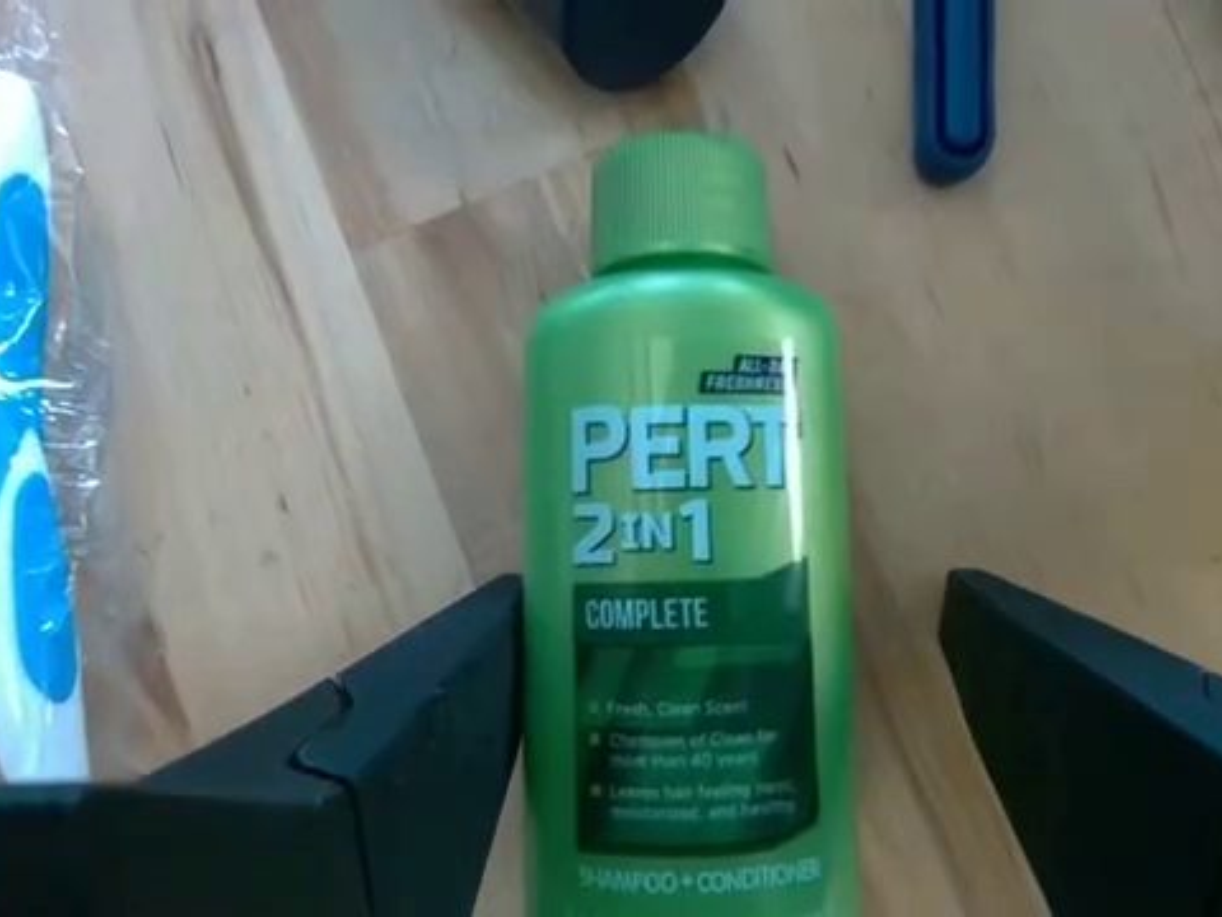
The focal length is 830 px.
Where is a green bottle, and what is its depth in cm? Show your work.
Pixel: (686, 480)
Endpoints: (528, 530), (846, 523)
Size in pixels = √((846 - 528)² + (530 - 523)²) = 318 px
True size ≈ 3.4 cm
Depth = focal length · true size / size in pixels = 830 · 3.4 / 318 = 8.9 cm
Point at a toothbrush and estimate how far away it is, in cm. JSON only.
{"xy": [16, 564], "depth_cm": 10.3}
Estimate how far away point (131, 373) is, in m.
0.114
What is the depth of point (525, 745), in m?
0.090
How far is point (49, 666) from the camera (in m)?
0.103
